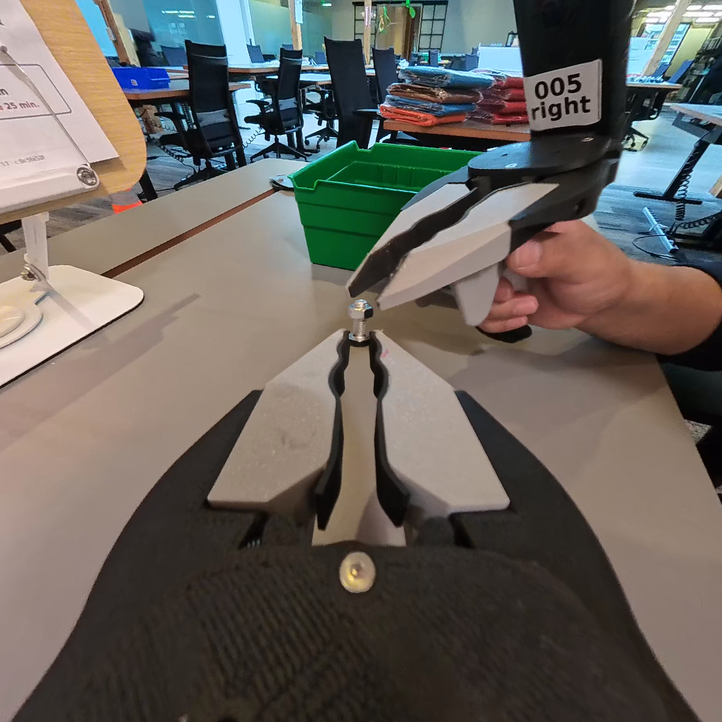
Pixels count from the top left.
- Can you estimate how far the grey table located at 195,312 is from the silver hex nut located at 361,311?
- 10.0in
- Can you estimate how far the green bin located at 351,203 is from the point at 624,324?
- 10.9in
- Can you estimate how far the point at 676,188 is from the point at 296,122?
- 153.3in
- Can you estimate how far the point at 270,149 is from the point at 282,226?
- 156.0in
